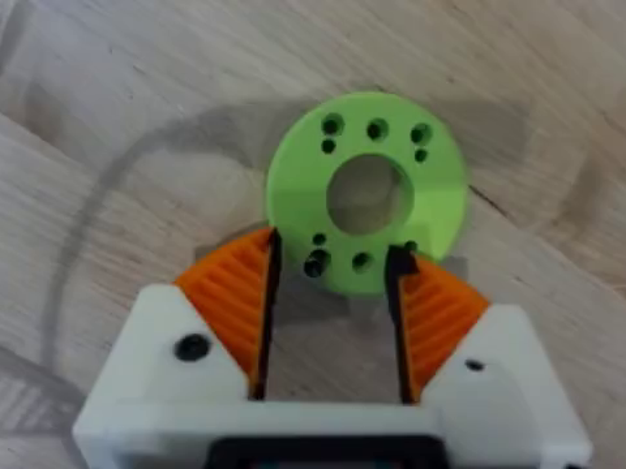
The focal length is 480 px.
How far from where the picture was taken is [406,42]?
213 mm

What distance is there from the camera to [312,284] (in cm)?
22.6

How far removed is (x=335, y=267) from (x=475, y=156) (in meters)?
0.085

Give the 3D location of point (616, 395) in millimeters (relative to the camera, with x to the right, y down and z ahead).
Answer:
(159, 85, 247)

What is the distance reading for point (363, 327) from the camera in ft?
0.757

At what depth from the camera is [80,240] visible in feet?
0.704

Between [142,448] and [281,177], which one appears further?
[281,177]

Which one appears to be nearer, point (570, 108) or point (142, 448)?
point (142, 448)

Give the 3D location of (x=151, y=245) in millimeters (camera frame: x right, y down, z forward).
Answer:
(-72, 5, 217)

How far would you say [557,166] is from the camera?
8.92 inches

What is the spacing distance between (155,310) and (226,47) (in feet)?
0.402

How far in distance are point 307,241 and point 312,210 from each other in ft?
0.045

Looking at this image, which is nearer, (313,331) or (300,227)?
(300,227)

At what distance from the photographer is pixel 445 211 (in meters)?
0.215

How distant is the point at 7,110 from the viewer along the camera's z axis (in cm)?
20.5

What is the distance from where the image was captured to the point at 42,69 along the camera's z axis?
8.00 inches

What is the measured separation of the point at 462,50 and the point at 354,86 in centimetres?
5.3
